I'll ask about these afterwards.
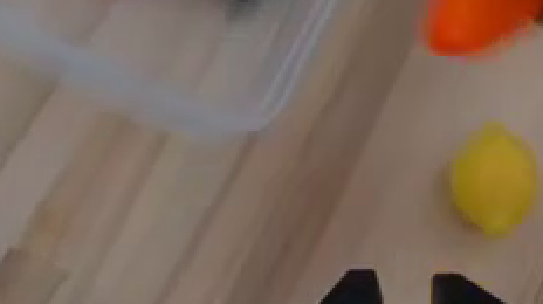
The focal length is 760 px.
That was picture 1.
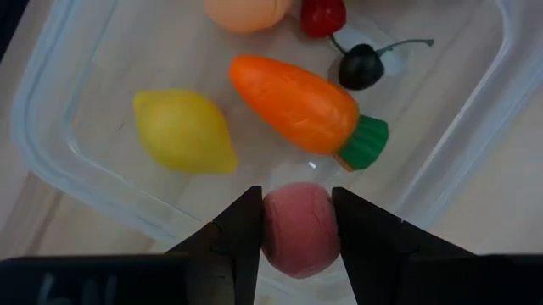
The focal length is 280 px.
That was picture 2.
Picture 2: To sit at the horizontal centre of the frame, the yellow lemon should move right.
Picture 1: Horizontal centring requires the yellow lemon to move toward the left.
